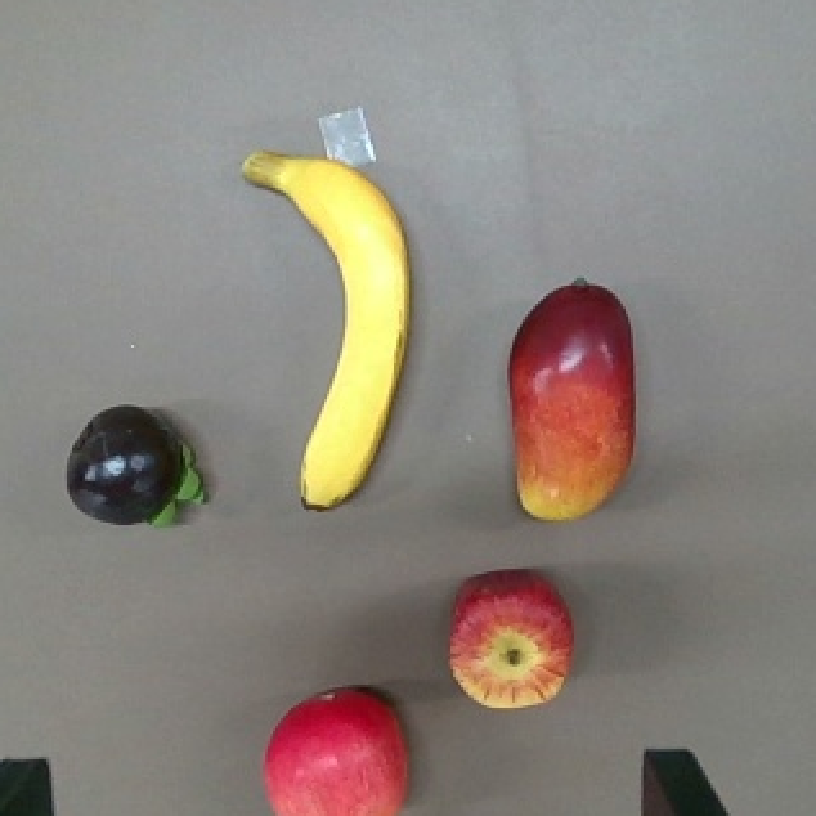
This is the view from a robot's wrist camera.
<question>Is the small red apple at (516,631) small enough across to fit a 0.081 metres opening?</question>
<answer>Yes</answer>
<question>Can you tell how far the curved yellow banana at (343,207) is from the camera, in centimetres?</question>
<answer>50.2</answer>
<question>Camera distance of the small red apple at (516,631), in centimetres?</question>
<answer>49.4</answer>
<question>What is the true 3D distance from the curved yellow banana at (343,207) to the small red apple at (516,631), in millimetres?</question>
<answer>229</answer>
